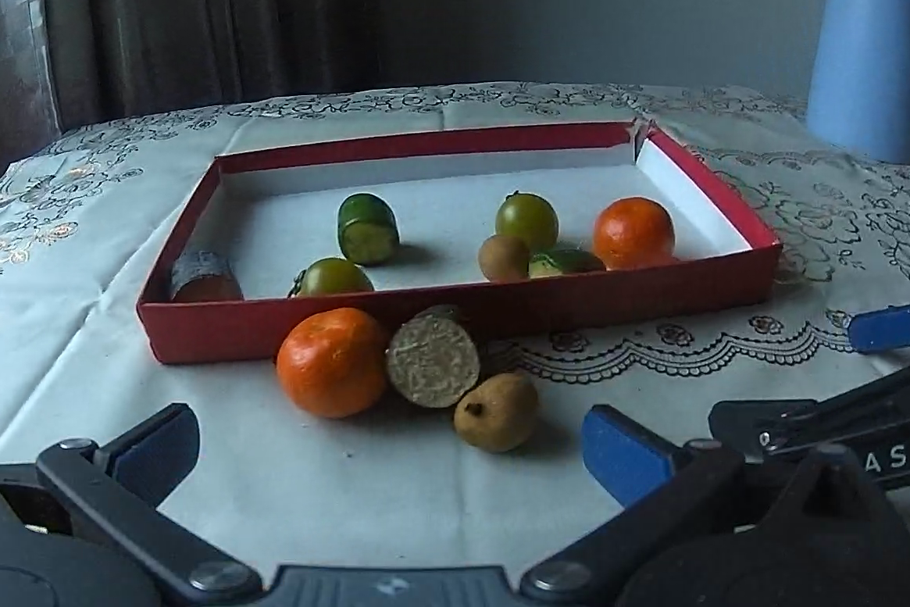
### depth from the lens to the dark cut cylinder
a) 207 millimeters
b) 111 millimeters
a)

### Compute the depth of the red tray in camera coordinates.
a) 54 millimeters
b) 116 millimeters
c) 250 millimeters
c)

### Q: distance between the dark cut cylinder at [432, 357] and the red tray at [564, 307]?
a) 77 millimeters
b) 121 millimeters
a)

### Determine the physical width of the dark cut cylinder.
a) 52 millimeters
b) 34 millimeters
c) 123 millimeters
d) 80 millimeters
b)

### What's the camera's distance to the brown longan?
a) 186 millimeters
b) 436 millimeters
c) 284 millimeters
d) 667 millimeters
c)

